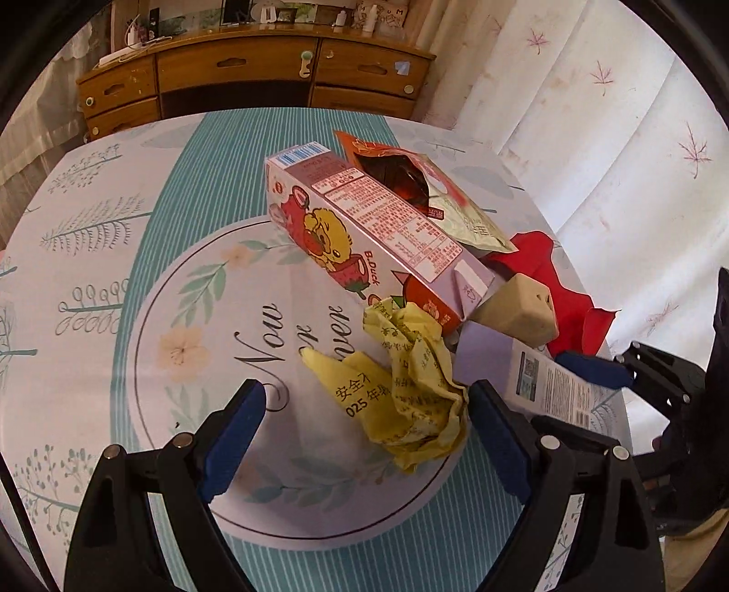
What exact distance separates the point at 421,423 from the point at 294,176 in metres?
0.133

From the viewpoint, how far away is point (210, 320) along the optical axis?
0.139 meters

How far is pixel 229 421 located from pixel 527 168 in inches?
22.60

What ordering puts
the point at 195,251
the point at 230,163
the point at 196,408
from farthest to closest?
the point at 230,163 > the point at 195,251 > the point at 196,408

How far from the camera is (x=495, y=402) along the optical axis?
0.301 feet

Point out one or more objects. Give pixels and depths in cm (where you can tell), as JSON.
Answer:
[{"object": "white curtain", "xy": [615, 137]}, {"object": "wooden dresser", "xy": [255, 73]}, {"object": "crumpled yellow paper", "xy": [410, 387], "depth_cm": 11.1}]

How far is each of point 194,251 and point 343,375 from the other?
0.405 ft

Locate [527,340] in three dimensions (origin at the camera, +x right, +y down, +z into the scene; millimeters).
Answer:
(88, 18, 132)

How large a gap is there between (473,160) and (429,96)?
22.49 inches

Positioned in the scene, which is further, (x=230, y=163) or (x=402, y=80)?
(x=402, y=80)

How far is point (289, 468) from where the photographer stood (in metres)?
0.114

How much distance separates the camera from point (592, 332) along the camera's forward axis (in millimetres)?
162

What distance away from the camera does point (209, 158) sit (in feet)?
0.664

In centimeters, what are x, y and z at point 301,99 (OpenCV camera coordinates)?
(-18.8, -63.6, 66.8)

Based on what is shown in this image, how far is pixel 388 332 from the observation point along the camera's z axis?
11.5 centimetres

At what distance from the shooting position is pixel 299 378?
0.137m

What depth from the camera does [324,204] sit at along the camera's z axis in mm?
128

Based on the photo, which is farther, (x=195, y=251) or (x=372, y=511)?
(x=195, y=251)
